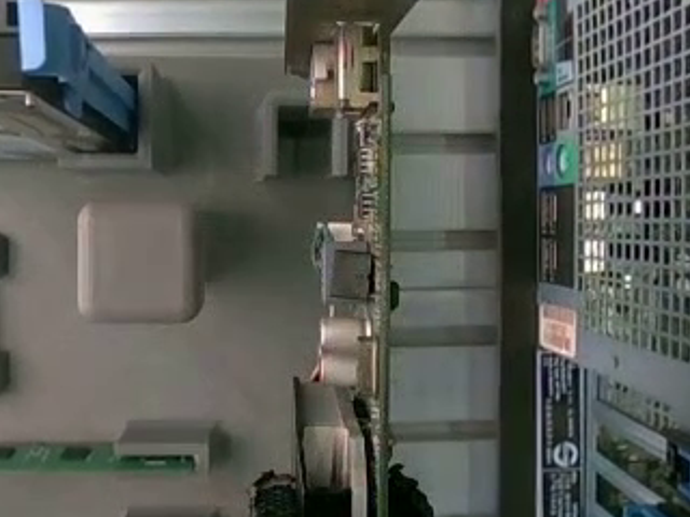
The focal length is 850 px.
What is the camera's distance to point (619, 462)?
11.86 inches

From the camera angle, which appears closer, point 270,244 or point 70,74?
point 70,74

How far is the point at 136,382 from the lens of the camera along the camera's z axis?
0.337 m

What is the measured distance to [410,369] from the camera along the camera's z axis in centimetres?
35.4

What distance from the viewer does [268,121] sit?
0.979ft

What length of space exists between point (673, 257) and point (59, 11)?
16.6 centimetres

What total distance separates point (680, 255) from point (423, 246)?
5.39 inches

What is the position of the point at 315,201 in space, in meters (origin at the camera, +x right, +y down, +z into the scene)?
(-0.012, -0.023, 0.342)

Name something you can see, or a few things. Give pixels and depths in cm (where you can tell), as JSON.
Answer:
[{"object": "gpu", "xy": [363, 294]}, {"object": "holder", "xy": [20, 378], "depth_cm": 33.2}]

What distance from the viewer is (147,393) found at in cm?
33.8

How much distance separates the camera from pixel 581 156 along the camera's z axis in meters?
0.296

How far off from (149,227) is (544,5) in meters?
0.195

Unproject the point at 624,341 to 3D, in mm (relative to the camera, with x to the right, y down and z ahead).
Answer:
(84, 25, 261)

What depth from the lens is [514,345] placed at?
340mm

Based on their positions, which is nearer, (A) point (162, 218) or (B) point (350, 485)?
(B) point (350, 485)

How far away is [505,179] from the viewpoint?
0.336 metres

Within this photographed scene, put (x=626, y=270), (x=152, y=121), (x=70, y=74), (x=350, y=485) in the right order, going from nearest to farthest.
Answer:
1. (x=350, y=485)
2. (x=70, y=74)
3. (x=626, y=270)
4. (x=152, y=121)

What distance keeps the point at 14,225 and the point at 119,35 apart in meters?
0.087
